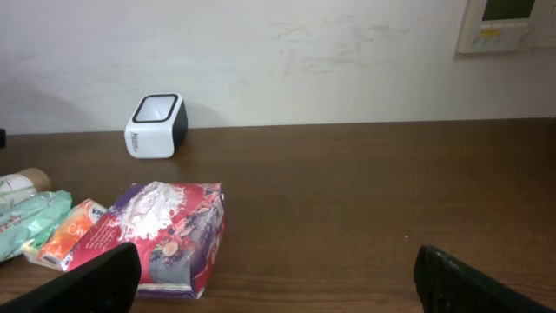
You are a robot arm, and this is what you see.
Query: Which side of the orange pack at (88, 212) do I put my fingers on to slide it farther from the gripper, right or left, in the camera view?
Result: Right
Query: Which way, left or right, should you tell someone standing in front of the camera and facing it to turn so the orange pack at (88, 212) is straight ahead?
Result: Right
